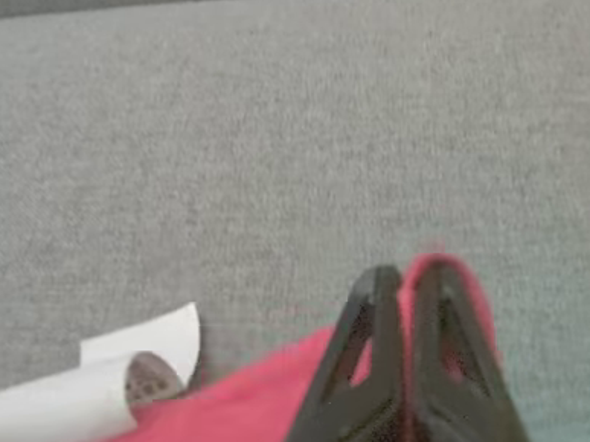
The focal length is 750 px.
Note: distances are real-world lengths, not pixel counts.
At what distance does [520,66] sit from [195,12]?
108mm

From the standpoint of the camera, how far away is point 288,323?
0.154 m

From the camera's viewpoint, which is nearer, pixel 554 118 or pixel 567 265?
pixel 567 265

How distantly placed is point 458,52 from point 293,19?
0.055 metres

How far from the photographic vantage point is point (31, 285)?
17.2 cm

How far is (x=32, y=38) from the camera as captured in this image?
0.812ft

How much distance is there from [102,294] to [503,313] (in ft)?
0.278

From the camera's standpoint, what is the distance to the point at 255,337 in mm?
153

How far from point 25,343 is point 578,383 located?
111mm

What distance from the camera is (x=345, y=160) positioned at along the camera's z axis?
0.180m

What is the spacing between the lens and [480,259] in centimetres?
15.5

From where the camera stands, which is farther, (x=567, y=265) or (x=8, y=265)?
(x=8, y=265)

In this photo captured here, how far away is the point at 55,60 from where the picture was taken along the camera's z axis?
0.766 feet

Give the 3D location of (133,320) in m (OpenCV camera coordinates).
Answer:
(-0.033, 0.021, 0.161)

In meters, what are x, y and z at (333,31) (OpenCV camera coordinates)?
(0.012, -0.056, 0.222)

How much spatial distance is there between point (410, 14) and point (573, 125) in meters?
0.071

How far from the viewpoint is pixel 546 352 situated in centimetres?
13.9

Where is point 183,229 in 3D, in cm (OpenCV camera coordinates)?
(-2.5, 0.2, 17.4)

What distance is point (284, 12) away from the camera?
0.237m

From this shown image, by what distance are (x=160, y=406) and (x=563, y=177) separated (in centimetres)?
9.9
